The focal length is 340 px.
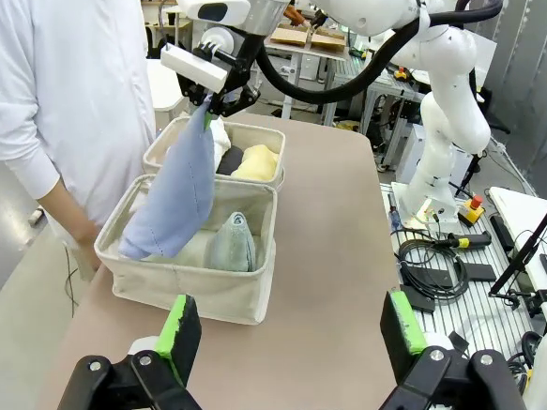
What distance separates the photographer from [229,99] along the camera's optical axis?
451 mm

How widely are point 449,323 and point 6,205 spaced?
8.281 feet

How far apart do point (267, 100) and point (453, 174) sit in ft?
6.799

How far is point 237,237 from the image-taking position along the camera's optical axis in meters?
0.472

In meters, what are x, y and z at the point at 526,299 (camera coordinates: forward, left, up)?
(0.802, -0.770, -0.287)

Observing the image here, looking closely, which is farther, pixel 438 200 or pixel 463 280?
pixel 438 200

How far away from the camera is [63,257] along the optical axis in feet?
5.285

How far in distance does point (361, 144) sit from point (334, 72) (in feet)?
5.040

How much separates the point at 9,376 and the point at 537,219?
2.329m

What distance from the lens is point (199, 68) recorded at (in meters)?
0.324

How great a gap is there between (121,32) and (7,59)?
0.245 metres

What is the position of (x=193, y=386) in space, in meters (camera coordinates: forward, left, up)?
(0.459, 0.123, -0.275)

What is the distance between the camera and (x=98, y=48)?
545 millimetres

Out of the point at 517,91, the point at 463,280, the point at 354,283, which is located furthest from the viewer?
the point at 517,91

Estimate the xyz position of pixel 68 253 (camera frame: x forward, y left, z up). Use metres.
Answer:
(1.634, 1.140, -0.266)

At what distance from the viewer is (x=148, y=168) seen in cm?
65.4

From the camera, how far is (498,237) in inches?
41.30

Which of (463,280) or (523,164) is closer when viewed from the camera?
(463,280)

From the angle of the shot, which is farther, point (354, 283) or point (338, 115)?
point (338, 115)

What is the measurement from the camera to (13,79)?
0.434m

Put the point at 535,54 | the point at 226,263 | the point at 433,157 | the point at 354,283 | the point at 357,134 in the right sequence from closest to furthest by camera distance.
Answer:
the point at 226,263, the point at 354,283, the point at 433,157, the point at 357,134, the point at 535,54

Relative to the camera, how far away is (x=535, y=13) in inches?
95.67

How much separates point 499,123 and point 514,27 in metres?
1.207
